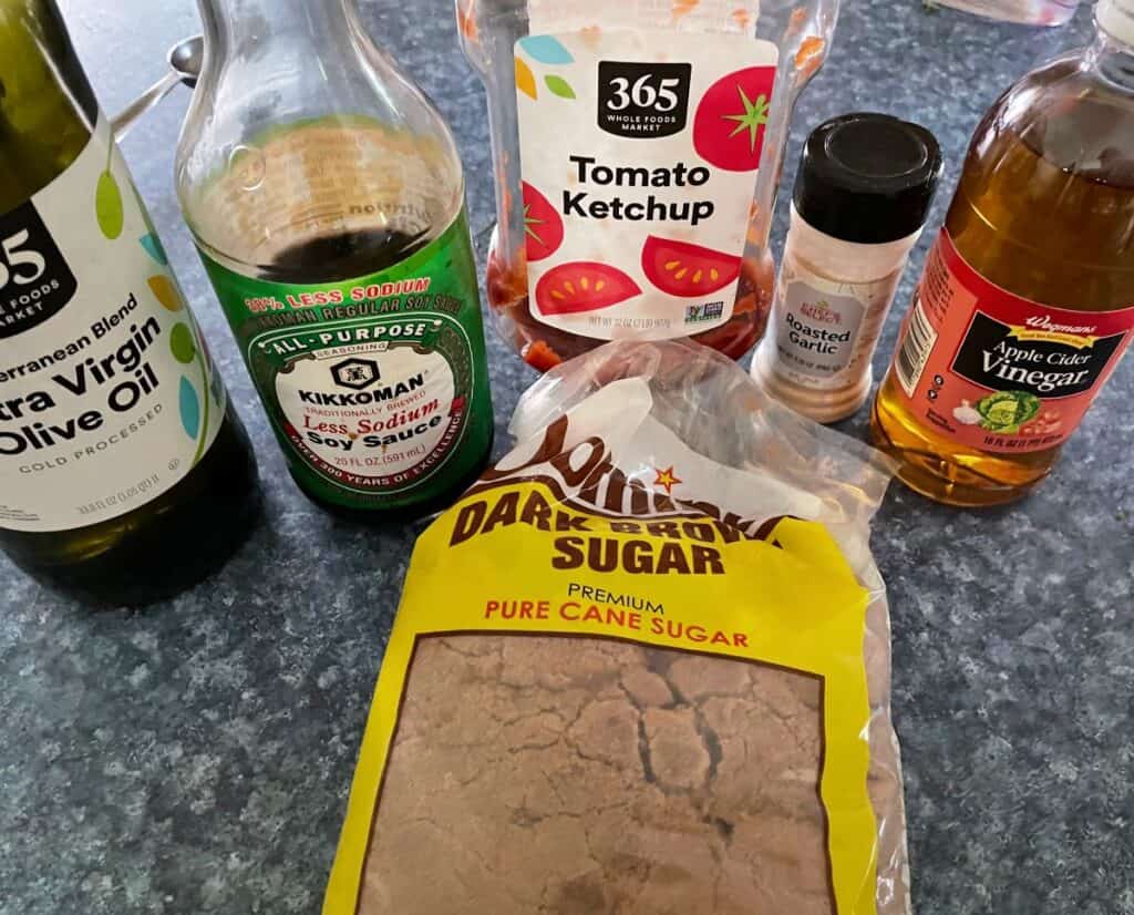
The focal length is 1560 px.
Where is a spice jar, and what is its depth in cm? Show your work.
Position in the image: (845, 258)
Endpoints: (802, 413), (886, 115)
Size in pixels = sqrt((886 - 802)**2 + (413 - 115)**2) = 310 px
Actual size ~ 9.9 cm
Distance = focal length * actual size / size in pixels = 1560 * 9.9 / 310 = 49.8 cm
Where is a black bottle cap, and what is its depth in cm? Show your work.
Position in the image: (867, 178)
Endpoints: (795, 194), (940, 161)
Size in pixels = sqrt((940 - 795)**2 + (194 - 161)**2) = 149 px
Actual size ~ 4.6 cm
Distance = focal length * actual size / size in pixels = 1560 * 4.6 / 149 = 48.2 cm
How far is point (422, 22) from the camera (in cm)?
70.1
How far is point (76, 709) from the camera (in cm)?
48.7
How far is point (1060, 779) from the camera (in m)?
0.47
